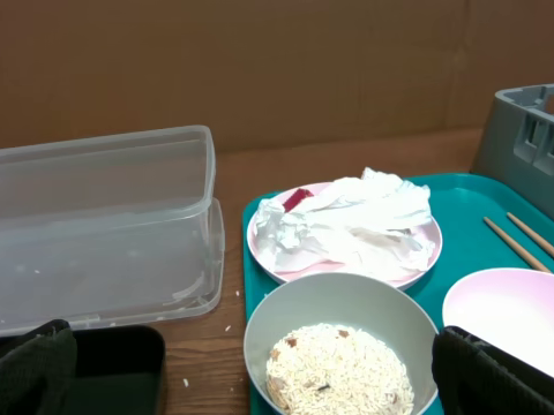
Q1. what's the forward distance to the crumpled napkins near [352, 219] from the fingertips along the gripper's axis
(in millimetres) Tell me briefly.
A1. Around 252 mm to go.

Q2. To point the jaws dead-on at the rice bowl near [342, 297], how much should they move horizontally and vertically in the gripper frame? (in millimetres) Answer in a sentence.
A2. It's 63 mm to the right and 108 mm down in the gripper's frame.

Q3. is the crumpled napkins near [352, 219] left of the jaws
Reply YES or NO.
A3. NO.

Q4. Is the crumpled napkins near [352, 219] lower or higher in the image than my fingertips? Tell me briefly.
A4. The crumpled napkins near [352, 219] is higher in the image.

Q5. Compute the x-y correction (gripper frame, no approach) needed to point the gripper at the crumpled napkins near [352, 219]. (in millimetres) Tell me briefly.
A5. Go 93 mm to the right and 98 mm down.

